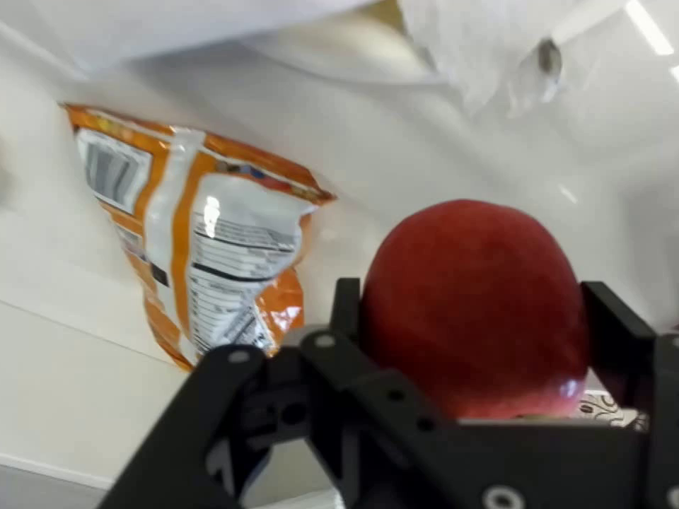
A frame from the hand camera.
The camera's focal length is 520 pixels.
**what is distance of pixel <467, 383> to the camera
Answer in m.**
approx. 0.129 metres

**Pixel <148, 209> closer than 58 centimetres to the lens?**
yes

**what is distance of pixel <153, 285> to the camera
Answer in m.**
approx. 0.270 metres

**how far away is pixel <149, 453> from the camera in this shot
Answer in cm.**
approx. 8.7 centimetres

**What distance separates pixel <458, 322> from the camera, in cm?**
approx. 13.1 centimetres

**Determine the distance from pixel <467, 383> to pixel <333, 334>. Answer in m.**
approx. 0.037 metres

